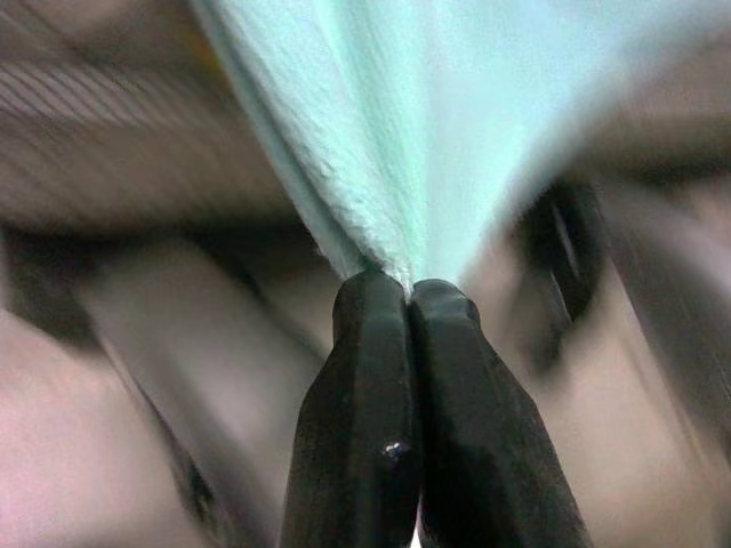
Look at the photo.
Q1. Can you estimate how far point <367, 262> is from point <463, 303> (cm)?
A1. 2.0 centimetres.

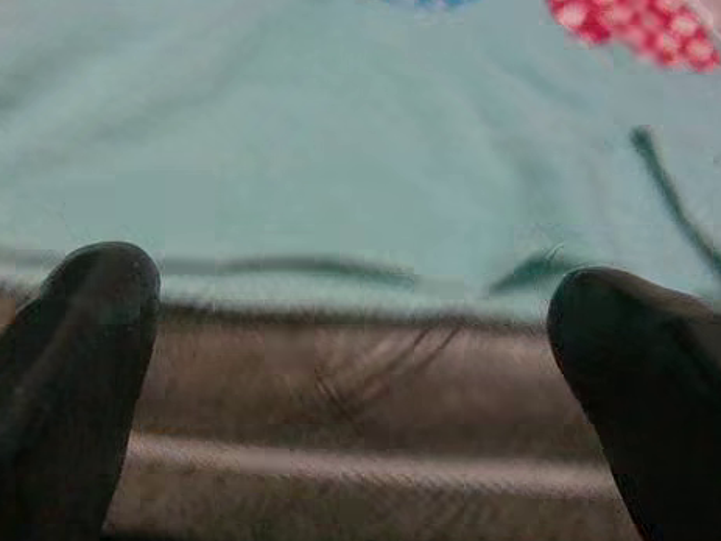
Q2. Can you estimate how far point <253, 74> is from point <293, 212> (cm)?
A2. 9.3 centimetres.

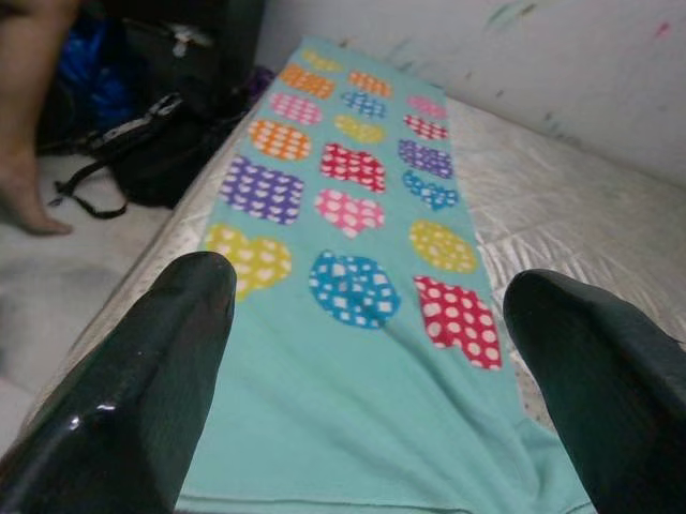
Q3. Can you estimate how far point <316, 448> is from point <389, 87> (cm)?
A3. 111.8 centimetres.

